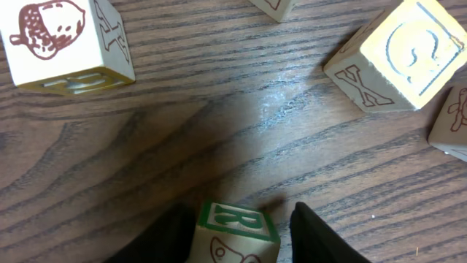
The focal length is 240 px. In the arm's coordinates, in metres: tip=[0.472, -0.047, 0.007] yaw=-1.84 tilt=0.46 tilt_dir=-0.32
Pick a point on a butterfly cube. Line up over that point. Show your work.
Butterfly cube: at (236, 238)
Spot straight below the gripper: (231, 216)
Offset right in the image ≈ 0.001 m
Offset up in the image ≈ -0.001 m
Image right, in the arm's axes = (cos(yaw), sin(yaw)) = (cos(-1.84), sin(-1.84)) = (-0.266, -0.964)
Image up, in the arm's axes = (-sin(yaw), cos(yaw)) = (0.964, -0.266)
Move = offset right * image right + offset up * image up = 0.001 * (-0.266, -0.964) + (-0.001) * (0.964, -0.266) = (-0.001, -0.001) m
Target = tip + move = (0.472, -0.047) + (-0.001, -0.001) = (0.471, -0.048) m
Distance to move = sqrt((-0.001)^2 + (-0.001)^2) = 0.001 m
Lined up to begin with (within 0.02 m)? 0.001 < 0.02, so yes
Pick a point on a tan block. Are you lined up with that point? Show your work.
Tan block: at (401, 58)
Spot straight below the gripper: (231, 216)
Offset right in the image ≈ 0.055 m
Offset up in the image ≈ 0.059 m
Image right, in the arm's axes = (cos(yaw), sin(yaw)) = (cos(-1.84), sin(-1.84)) = (-0.266, -0.964)
Image up, in the arm's axes = (-sin(yaw), cos(yaw)) = (0.964, -0.266)
Move = offset right * image right + offset up * image up = 0.055 * (-0.266, -0.964) + 0.059 * (0.964, -0.266) = (0.042, -0.069) m
Target = tip + move = (0.472, -0.047) + (0.042, -0.069) = (0.514, -0.116) m
Distance to move = sqrt(0.042^2 + (-0.069)^2) = 0.081 m
Lined up (within 0.02 m)? 0.081 >= 0.02, so no
